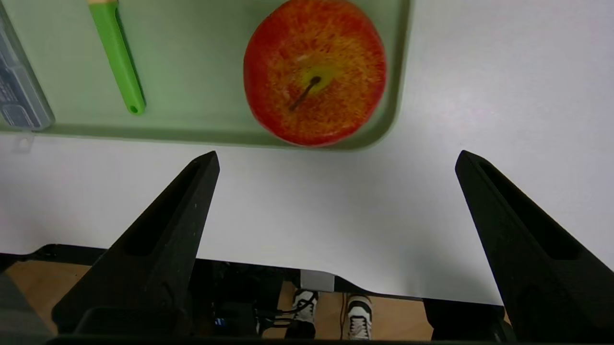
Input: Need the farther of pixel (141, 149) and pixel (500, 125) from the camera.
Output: Pixel (141, 149).
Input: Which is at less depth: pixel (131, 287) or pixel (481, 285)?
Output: Pixel (131, 287).
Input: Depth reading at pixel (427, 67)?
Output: 0.211 m.
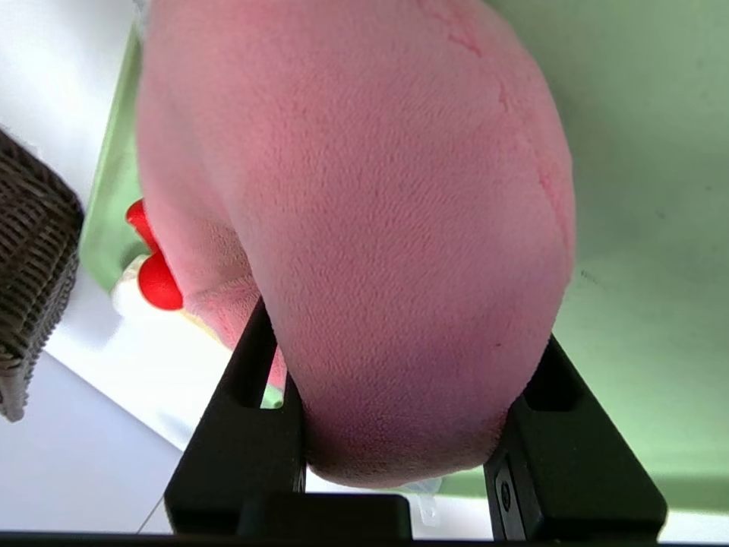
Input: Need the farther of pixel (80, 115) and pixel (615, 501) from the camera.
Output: Pixel (80, 115).
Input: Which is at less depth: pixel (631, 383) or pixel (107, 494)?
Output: Pixel (631, 383).
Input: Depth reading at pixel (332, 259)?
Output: 0.081 m.
